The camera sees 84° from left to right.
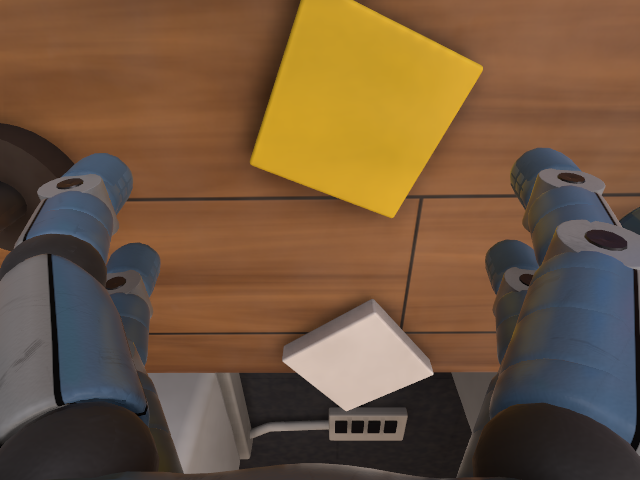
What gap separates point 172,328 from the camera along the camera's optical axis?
0.28 m

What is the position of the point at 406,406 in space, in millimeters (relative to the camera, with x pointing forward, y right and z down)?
(1754, 423, 815)

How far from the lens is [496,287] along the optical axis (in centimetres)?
13.0

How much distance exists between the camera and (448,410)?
69.65 inches

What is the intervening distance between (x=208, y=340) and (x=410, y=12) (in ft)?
0.86

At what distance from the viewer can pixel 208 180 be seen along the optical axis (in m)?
0.21

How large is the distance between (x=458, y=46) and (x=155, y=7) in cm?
14.5

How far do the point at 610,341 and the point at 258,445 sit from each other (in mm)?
2251

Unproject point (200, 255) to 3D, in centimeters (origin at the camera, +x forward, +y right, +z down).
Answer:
(24.5, -8.2, 1.1)

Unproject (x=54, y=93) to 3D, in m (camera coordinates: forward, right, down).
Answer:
(0.188, -0.139, -0.077)

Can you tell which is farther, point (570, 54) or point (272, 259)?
point (272, 259)

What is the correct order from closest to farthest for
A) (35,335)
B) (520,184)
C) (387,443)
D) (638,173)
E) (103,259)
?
(35,335) < (103,259) < (520,184) < (638,173) < (387,443)

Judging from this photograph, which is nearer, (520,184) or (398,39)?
(520,184)

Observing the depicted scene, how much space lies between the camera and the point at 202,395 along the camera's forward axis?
1261 millimetres

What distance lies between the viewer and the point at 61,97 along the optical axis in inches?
7.43

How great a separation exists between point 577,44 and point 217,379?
1472mm

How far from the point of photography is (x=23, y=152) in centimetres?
18.7

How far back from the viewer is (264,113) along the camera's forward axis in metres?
0.19

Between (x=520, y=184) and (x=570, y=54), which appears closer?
(x=520, y=184)

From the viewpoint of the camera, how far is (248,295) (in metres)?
0.27

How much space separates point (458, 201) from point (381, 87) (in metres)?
0.09

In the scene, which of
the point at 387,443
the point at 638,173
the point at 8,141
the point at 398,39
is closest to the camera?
the point at 398,39

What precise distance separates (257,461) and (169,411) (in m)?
1.13
